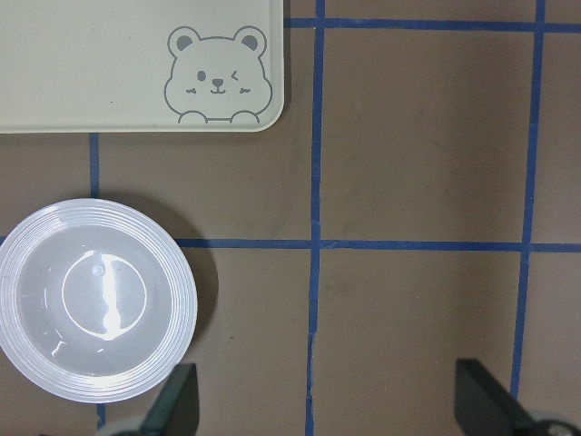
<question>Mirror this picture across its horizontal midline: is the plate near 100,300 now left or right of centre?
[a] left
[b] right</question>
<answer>[a]</answer>
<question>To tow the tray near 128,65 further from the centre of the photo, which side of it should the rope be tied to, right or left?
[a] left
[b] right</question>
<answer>[a]</answer>
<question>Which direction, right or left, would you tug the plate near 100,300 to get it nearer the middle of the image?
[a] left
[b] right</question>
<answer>[b]</answer>
